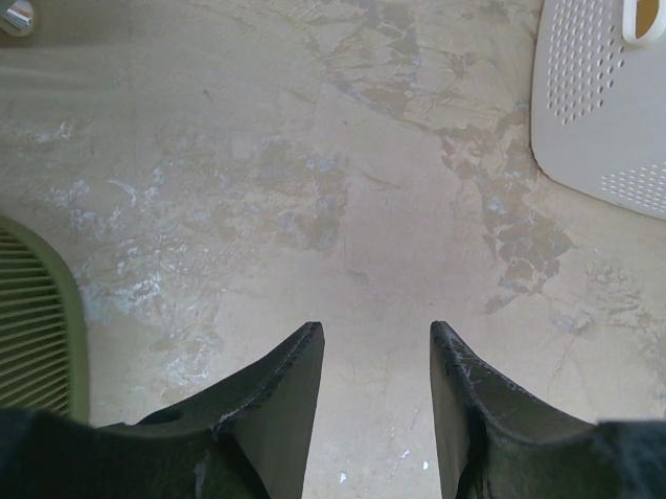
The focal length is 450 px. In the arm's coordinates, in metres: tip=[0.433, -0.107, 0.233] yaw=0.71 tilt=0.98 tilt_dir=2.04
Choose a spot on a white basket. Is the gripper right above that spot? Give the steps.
White basket: at (648, 136)
Where the gripper would land: (298, 310)
Gap right in the image ≈ 0.211 m
Gap up in the image ≈ 0.119 m
Image right, in the arm's axes = (cos(yaw), sin(yaw)) = (cos(0.71), sin(0.71)) = (0.758, 0.652)
Image up, in the arm's axes = (-sin(yaw), cos(yaw)) = (-0.652, 0.758)
Move = gap right × image right + gap up × image up = 0.211 × (0.758, 0.652) + 0.119 × (-0.652, 0.758) = (0.082, 0.228) m
New position = tip + move = (0.433, -0.107) + (0.082, 0.228) = (0.515, 0.121) m
Length of the move = √(0.082² + 0.228²) = 0.242 m
Lined up (within 0.02 m)? 0.242 ≥ 0.02, so no
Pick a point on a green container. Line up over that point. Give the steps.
Green container: at (18, 313)
Where the gripper would land: (298, 310)
Gap right in the image ≈ -0.155 m
Gap up in the image ≈ 0.000 m
Image right, in the arm's axes = (cos(yaw), sin(yaw)) = (cos(0.71), sin(0.71)) = (0.758, 0.652)
Image up, in the arm's axes = (-sin(yaw), cos(yaw)) = (-0.652, 0.758)
Move = gap right × image right + gap up × image up = -0.155 × (0.758, 0.652) + 0.000 × (-0.652, 0.758) = (-0.117, -0.101) m
New position = tip + move = (0.433, -0.107) + (-0.117, -0.101) = (0.316, -0.208) m
Length of the move = √((-0.117)² + (-0.101)²) = 0.155 m
Lined up already (within 0.02 m)? 0.155 ≥ 0.02, so no
